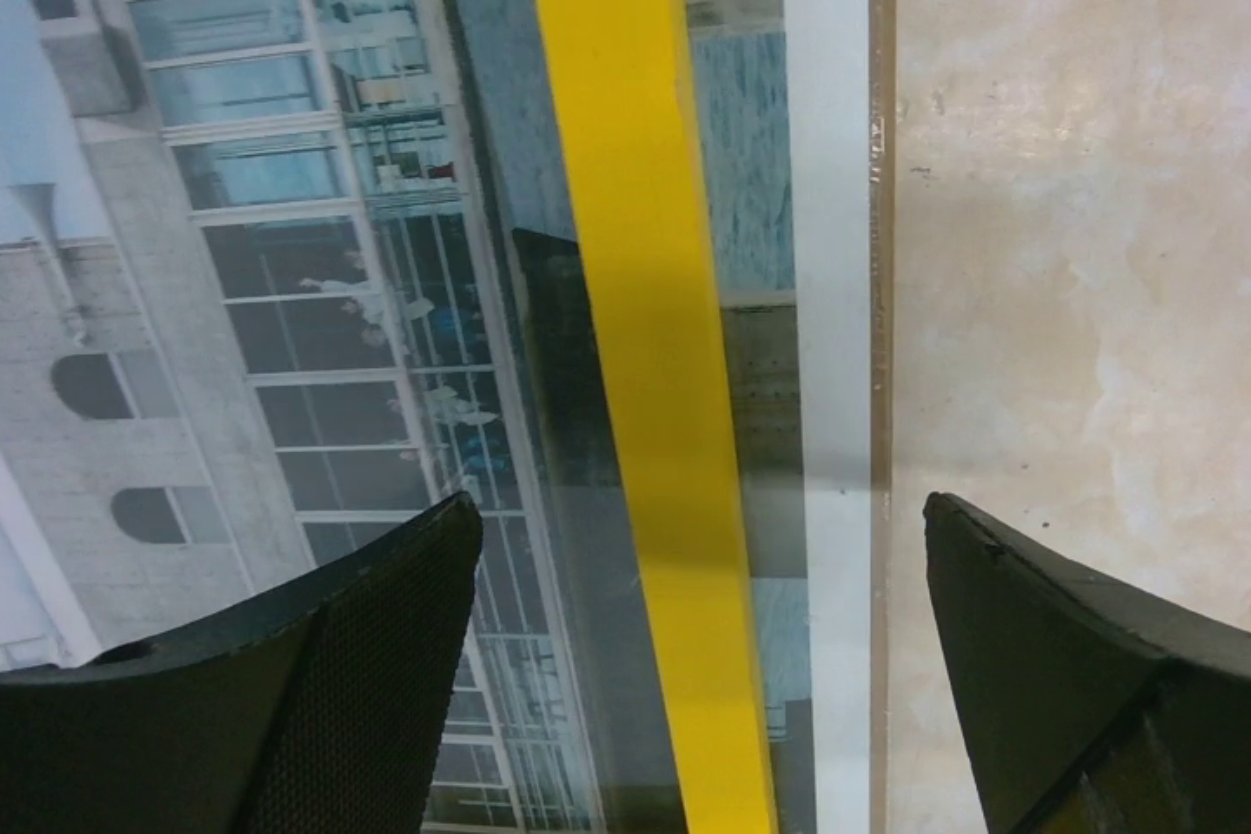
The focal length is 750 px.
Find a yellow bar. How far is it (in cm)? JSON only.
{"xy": [617, 47], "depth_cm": 12.5}
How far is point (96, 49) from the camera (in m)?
0.145
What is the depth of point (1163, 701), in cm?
7.1
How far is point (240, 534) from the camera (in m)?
0.188
